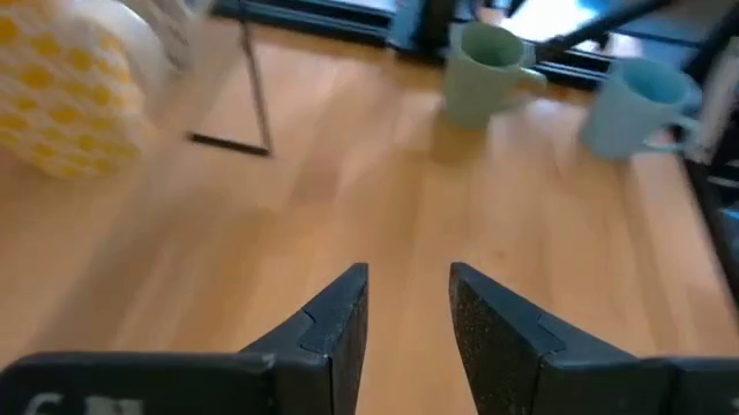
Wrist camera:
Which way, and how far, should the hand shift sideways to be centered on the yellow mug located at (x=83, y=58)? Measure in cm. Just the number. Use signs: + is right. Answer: -14.4
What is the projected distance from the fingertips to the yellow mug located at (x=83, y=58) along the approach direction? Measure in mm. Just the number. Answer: 88
